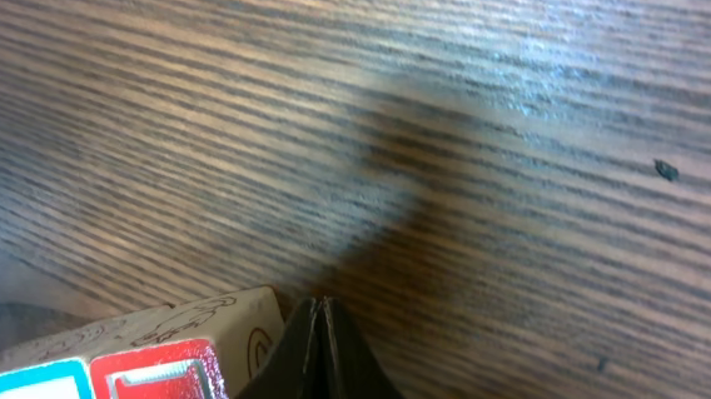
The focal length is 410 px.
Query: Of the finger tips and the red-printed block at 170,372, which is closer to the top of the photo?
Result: The finger tips
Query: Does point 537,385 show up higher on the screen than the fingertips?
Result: Nope
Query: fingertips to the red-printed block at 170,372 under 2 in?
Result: Yep
